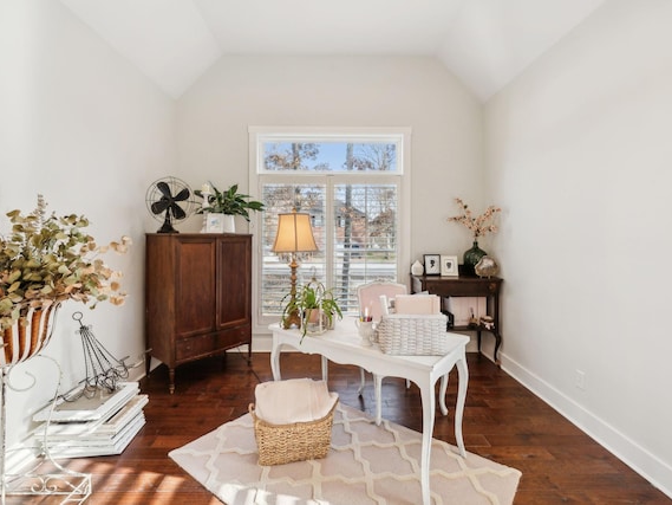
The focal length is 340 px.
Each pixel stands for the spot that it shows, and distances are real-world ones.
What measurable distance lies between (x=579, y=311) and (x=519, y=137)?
1.64 m

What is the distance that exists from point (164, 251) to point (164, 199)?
1.67 ft

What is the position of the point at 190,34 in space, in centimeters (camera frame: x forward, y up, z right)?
(317, 201, -134)

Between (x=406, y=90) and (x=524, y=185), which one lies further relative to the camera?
(x=406, y=90)

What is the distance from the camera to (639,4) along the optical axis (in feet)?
6.45

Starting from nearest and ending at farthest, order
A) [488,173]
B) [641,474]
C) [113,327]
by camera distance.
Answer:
[641,474], [113,327], [488,173]

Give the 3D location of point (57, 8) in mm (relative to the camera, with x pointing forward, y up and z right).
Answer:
(2176, 1546, -1773)

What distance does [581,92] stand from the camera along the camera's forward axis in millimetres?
2398

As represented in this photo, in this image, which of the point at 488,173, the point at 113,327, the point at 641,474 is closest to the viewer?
the point at 641,474

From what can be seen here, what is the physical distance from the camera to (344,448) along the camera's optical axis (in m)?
2.08

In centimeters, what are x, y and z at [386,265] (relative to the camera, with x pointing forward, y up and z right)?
(385, -15, 57)

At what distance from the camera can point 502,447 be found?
2107 mm

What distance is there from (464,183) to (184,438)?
349 centimetres

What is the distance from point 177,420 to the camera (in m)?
2.42

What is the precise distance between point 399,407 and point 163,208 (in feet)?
8.57

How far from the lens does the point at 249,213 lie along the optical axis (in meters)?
3.80

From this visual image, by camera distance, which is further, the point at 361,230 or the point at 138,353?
the point at 361,230

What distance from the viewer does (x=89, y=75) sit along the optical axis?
2.43 metres

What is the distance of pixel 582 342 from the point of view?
7.87 ft

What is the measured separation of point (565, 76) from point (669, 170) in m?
1.17

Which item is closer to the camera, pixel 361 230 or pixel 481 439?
pixel 481 439

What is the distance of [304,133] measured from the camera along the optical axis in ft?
12.5

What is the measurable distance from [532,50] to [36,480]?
4.42 meters
